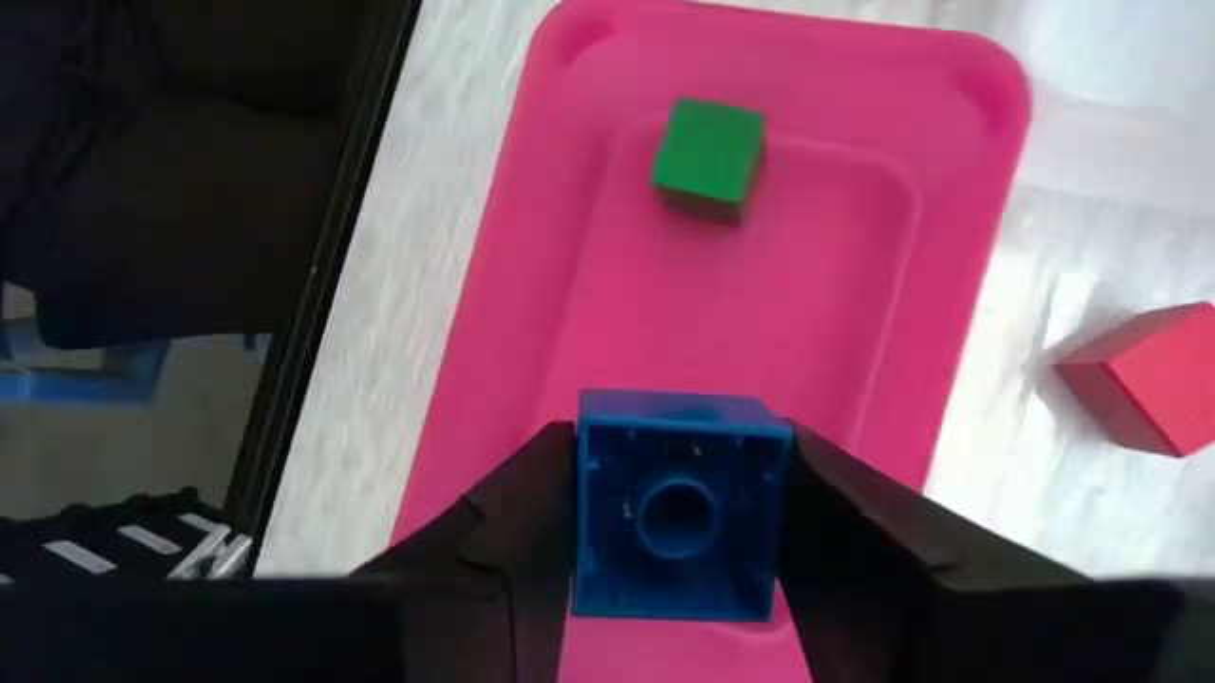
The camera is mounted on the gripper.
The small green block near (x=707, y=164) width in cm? 3.1 cm wide.
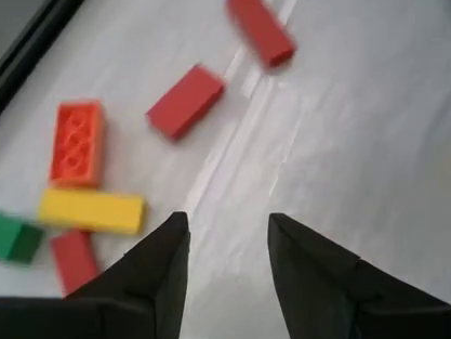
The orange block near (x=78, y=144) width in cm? 3.6 cm wide.
